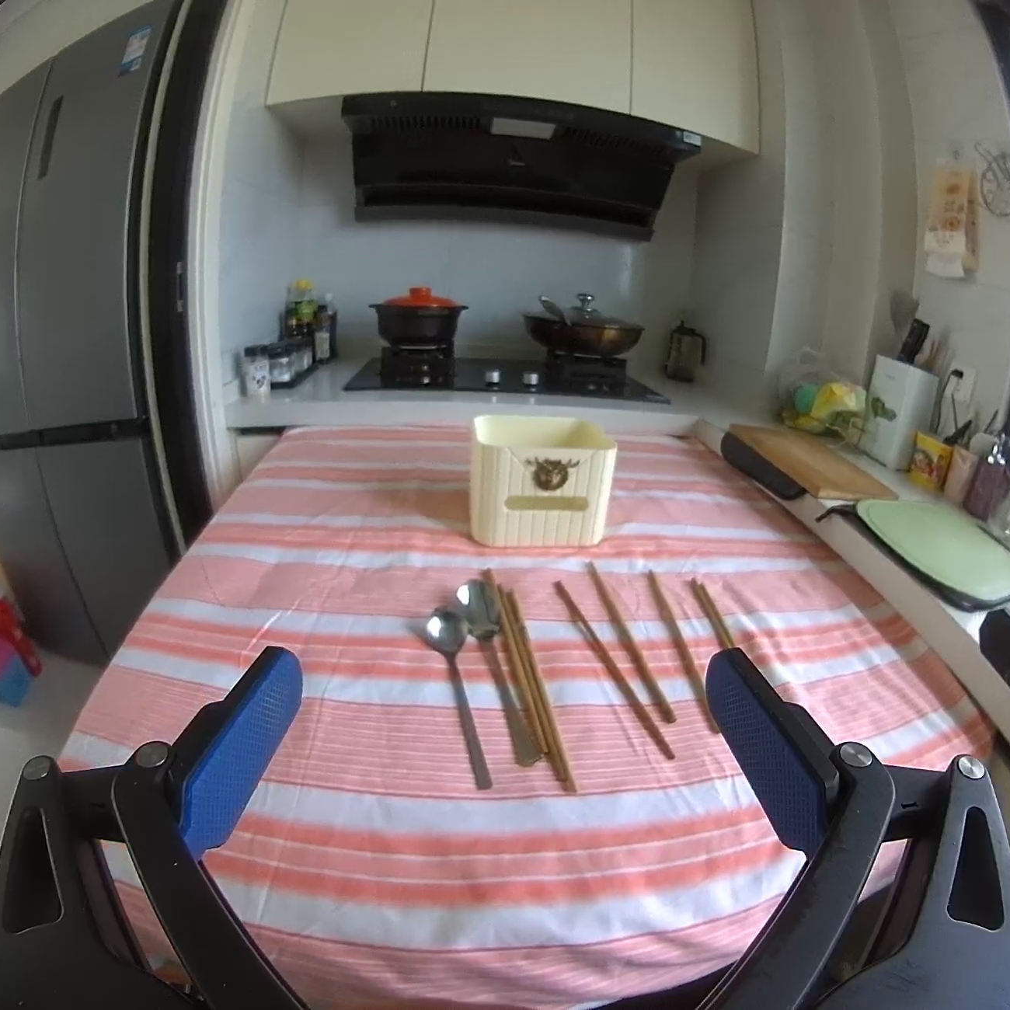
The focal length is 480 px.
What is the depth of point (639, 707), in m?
0.353
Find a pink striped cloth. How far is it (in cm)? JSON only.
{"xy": [383, 882], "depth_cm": 21.1}
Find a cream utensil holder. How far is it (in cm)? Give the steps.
Position in the image: (543, 475)
Opposite edges: (471, 479), (611, 485)
Size in pixels = √((611 - 471)² + (485 - 479)²) = 140 px
Actual size ≈ 15.9 cm
Depth = focal length · actual size / size in pixels = 480 · 15.9 / 140 = 54.5 cm
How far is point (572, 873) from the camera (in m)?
0.223
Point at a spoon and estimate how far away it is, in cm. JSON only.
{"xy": [474, 597], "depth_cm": 44.2}
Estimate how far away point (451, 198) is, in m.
1.134
